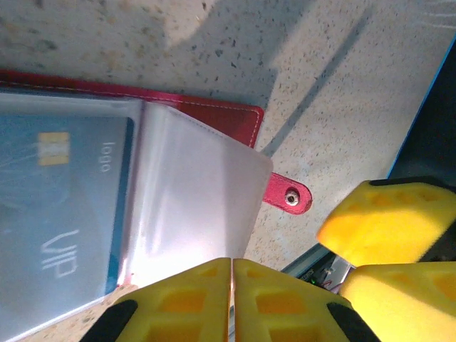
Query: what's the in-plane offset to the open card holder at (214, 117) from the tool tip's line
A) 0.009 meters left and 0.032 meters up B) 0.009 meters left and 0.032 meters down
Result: A
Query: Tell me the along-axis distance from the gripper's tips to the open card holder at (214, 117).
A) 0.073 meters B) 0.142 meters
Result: A
